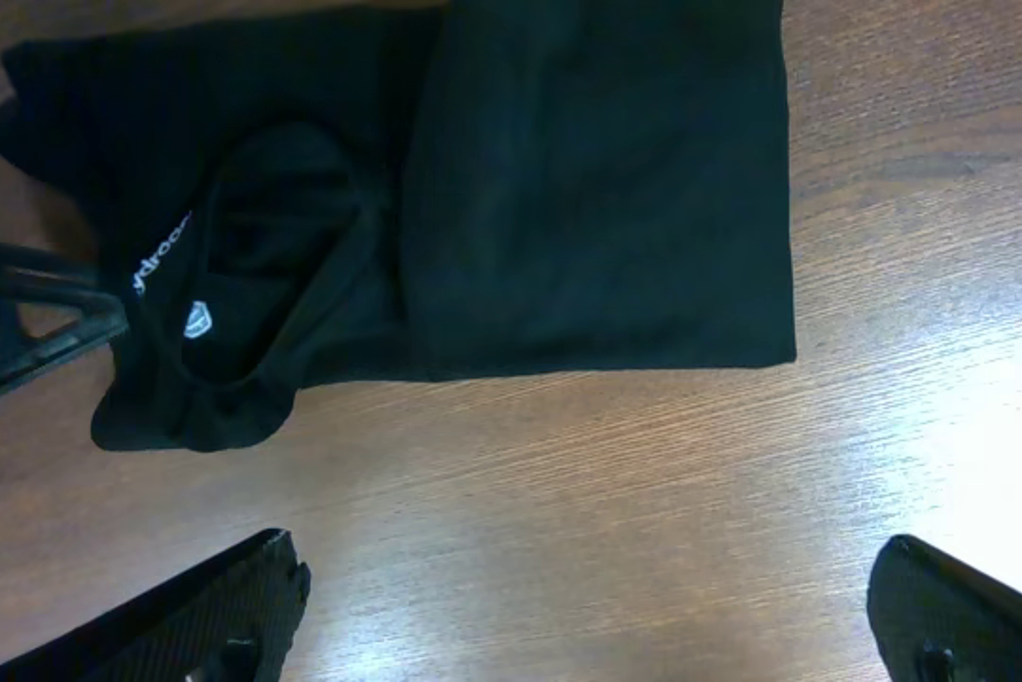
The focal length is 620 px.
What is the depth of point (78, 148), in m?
0.267
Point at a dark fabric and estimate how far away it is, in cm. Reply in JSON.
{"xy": [491, 167], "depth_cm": 24.2}
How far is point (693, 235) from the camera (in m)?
0.250
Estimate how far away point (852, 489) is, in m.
0.290
